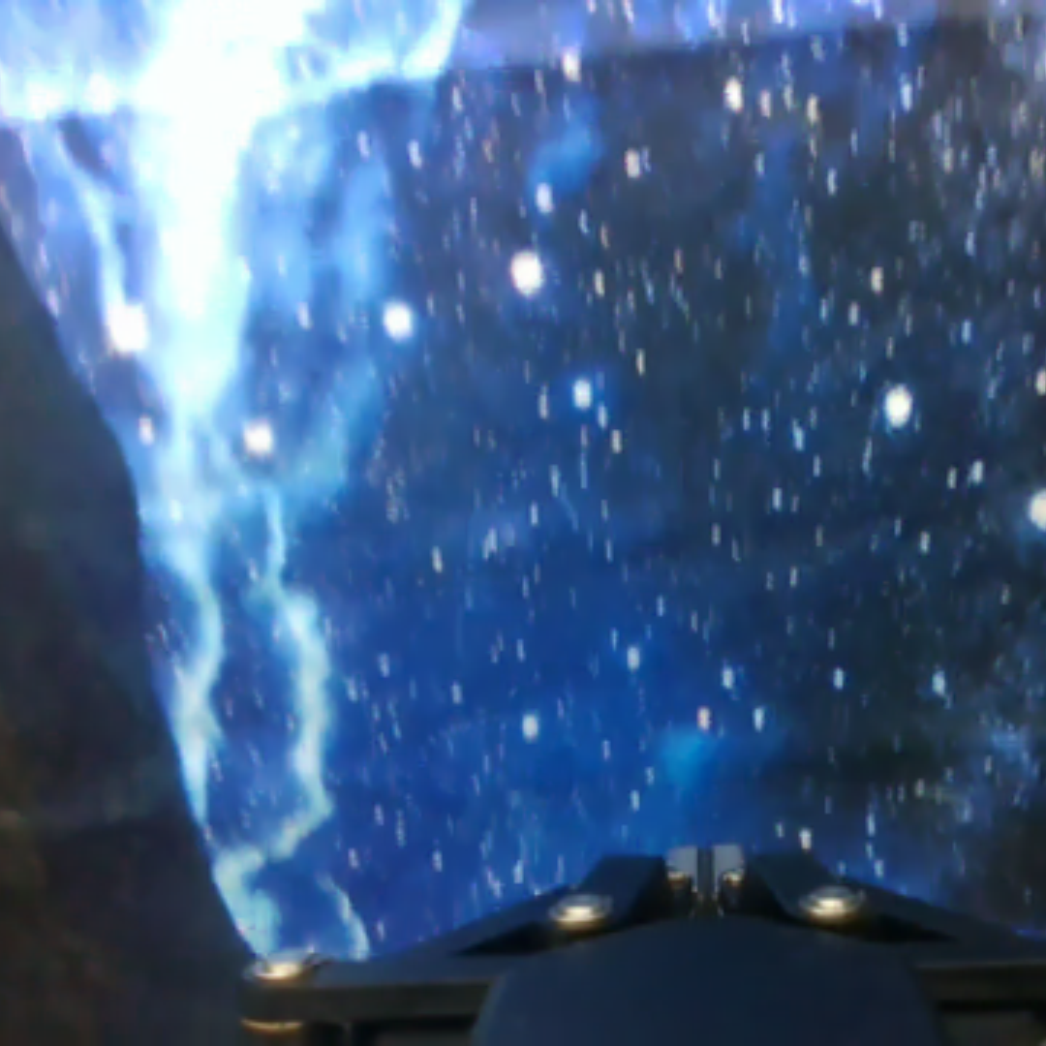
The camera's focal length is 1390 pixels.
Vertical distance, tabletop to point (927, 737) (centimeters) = 0
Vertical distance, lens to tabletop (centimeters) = 38
